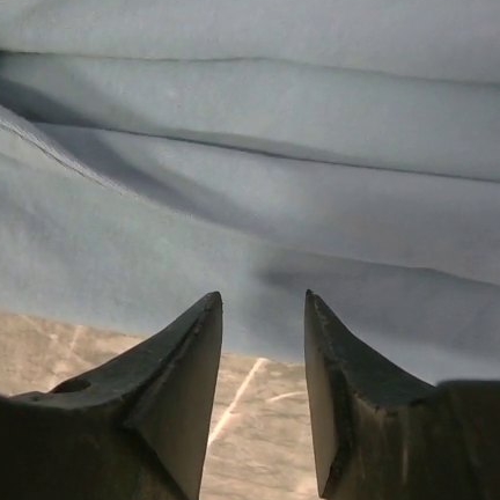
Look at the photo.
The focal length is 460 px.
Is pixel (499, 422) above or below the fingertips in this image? Below
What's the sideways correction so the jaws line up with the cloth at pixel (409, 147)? Right 1.8 in
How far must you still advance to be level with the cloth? 1.3 in
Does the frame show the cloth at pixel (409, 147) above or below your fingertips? Above
